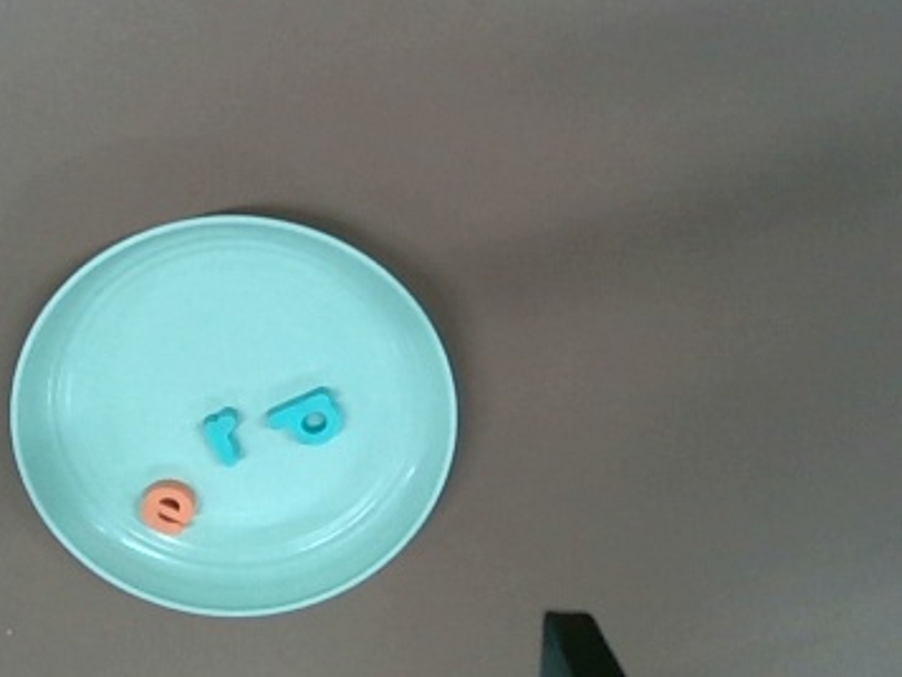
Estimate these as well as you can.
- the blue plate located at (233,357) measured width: 7.8 inches
